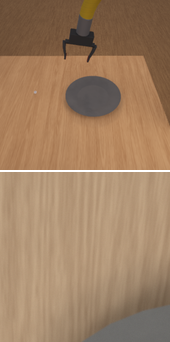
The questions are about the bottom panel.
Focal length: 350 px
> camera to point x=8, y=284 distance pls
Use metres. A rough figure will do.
It's about 0.20 m away.
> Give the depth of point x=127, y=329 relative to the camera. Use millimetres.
Roughly 176 mm.
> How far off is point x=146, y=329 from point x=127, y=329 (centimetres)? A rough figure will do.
I get 1 cm.
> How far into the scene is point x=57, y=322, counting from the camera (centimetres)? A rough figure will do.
It's about 20 cm away.
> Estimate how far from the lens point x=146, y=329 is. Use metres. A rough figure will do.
The camera is 0.17 m from point x=146, y=329.
